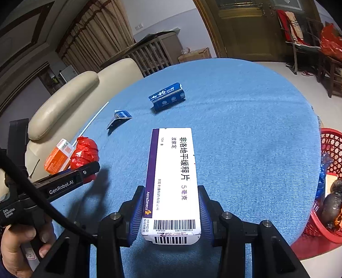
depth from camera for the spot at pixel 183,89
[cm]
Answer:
About 39.6 cm from the camera.
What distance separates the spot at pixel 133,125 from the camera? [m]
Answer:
Close to 0.362 m.
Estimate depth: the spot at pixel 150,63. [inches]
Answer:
It's about 78.6 in away.
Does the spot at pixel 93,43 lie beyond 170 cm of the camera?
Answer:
Yes
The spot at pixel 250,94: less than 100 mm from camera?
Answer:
No
